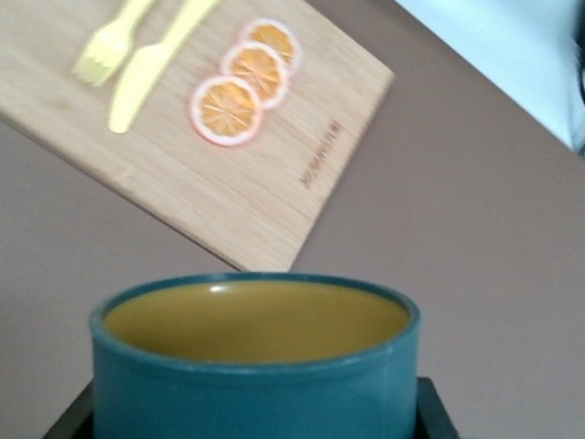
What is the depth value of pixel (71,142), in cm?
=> 38.9 cm.
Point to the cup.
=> (257,407)
